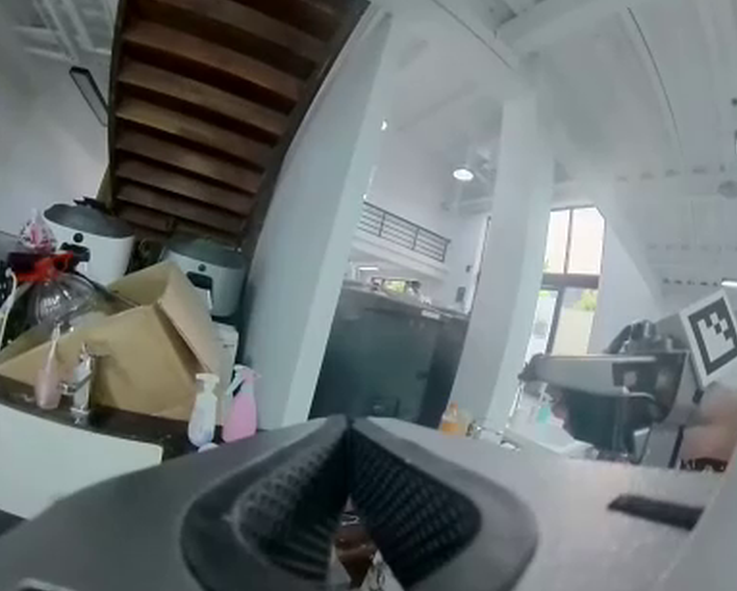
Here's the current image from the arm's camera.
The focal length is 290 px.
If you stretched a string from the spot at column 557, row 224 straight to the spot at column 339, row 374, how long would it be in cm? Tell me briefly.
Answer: Somewhere around 582 cm.
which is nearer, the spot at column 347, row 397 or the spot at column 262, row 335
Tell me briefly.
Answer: The spot at column 347, row 397 is the nearer one.
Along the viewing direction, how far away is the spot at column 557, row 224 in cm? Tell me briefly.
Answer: 519 cm from the camera.
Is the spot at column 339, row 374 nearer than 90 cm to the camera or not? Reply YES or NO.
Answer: NO.
